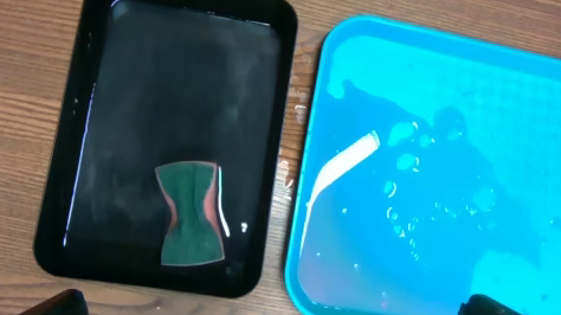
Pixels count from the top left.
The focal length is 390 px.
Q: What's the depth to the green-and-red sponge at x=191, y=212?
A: Approx. 33.2 cm
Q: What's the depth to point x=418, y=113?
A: Approx. 40.0 cm
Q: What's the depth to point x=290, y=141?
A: Approx. 38.0 cm
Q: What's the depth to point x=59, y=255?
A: Approx. 32.9 cm
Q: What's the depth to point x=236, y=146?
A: Approx. 36.9 cm
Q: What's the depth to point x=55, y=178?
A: Approx. 31.7 cm
